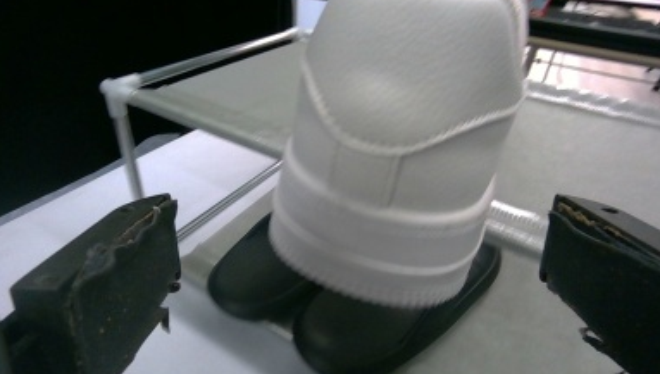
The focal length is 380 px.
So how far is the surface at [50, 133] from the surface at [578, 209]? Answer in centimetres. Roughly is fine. roughly 122 centimetres
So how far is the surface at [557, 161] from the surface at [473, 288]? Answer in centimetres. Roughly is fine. roughly 16 centimetres
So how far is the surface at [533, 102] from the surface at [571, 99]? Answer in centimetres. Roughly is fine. roughly 4 centimetres
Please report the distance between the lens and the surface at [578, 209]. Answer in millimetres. roughly 83 millimetres
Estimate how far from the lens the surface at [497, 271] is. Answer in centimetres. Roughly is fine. roughly 40 centimetres
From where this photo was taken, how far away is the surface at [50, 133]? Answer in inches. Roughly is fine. roughly 39 inches
